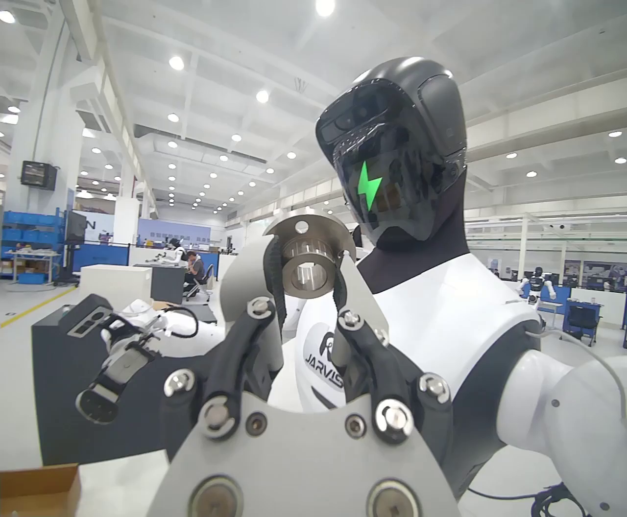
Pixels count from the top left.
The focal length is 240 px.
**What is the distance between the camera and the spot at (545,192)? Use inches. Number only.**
230.8

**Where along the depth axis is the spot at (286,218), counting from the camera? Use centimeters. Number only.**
12.0

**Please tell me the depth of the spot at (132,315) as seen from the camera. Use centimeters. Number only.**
45.7

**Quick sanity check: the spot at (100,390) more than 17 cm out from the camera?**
Yep.

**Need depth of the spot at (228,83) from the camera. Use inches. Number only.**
188.1

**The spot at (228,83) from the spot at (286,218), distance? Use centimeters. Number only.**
618.7

